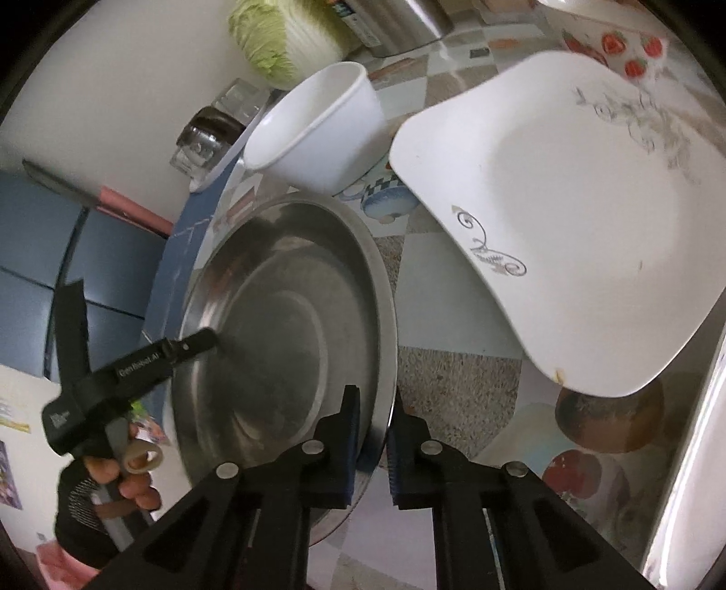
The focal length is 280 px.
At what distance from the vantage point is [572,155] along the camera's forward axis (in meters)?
0.096

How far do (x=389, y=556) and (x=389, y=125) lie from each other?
0.947 feet

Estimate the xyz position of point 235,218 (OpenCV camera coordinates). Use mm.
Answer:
(-156, -120, 287)

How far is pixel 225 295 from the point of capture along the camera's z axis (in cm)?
22.2

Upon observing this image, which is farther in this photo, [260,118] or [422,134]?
[260,118]

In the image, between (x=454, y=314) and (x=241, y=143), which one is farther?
(x=241, y=143)

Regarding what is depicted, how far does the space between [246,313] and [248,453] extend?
0.355 ft

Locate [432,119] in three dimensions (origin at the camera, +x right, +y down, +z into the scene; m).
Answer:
(0.036, -0.113, 0.125)

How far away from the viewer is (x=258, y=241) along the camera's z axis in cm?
19.8

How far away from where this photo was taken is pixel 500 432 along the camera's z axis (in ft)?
0.321

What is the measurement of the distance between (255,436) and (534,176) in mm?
232

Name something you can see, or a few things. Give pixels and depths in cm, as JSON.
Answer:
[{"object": "white bowl", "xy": [318, 131], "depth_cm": 13.3}]

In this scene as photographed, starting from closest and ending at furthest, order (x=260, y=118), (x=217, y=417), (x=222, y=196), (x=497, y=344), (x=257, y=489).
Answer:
(x=257, y=489)
(x=497, y=344)
(x=217, y=417)
(x=222, y=196)
(x=260, y=118)

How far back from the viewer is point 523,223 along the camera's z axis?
0.351ft

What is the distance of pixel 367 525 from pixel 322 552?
4.2 cm

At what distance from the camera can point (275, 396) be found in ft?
0.562

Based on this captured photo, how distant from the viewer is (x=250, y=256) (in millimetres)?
206

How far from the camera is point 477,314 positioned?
117 millimetres
